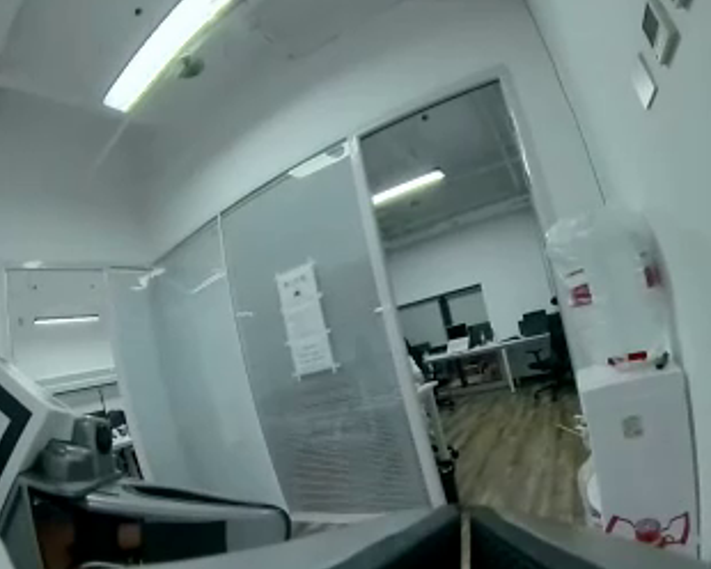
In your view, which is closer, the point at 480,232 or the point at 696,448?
the point at 696,448

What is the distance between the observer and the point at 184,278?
3.066 meters

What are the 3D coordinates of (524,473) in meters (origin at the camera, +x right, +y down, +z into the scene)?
(1.076, 1.271, 1.899)

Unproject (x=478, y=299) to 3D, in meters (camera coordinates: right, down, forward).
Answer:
(1.540, 0.168, 4.223)

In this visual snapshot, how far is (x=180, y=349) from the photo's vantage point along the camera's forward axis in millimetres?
3101

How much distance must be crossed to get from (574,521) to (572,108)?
1.992m

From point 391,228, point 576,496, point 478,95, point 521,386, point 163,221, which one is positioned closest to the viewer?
point 576,496

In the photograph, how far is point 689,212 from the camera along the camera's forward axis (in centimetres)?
44.5

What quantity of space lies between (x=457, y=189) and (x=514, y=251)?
3.449ft

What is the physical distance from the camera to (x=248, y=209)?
261.1 centimetres

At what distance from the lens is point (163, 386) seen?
329.3 cm

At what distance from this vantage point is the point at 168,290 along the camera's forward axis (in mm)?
3227

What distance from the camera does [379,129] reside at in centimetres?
207.6

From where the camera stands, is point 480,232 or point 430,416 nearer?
point 430,416

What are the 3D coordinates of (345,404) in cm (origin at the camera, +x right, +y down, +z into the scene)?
(-8.4, 71.9, 205.2)

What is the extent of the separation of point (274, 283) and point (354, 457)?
124.4cm

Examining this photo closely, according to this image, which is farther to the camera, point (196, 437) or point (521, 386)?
point (521, 386)

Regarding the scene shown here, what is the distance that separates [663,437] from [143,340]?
3.892 metres

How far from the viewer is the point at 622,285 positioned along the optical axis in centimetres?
71.3

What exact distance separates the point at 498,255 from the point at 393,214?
58.30 inches

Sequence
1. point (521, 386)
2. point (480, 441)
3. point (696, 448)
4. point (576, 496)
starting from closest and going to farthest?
point (696, 448)
point (576, 496)
point (480, 441)
point (521, 386)

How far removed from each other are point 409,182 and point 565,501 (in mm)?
3511

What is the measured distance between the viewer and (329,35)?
2.327m
